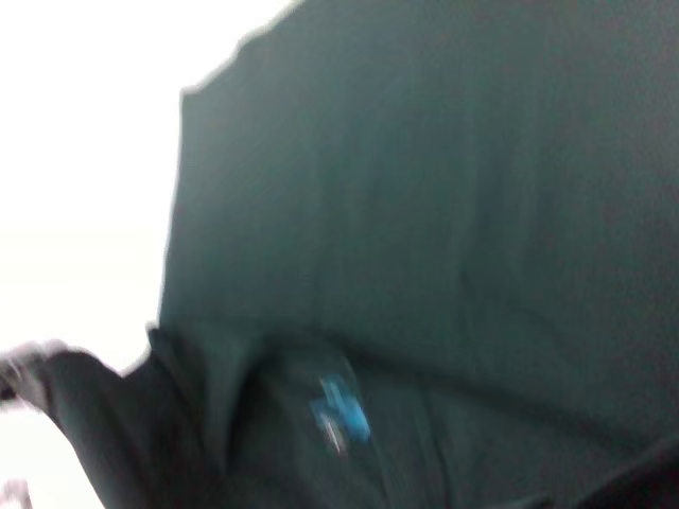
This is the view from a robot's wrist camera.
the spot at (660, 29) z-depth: 26.0 cm
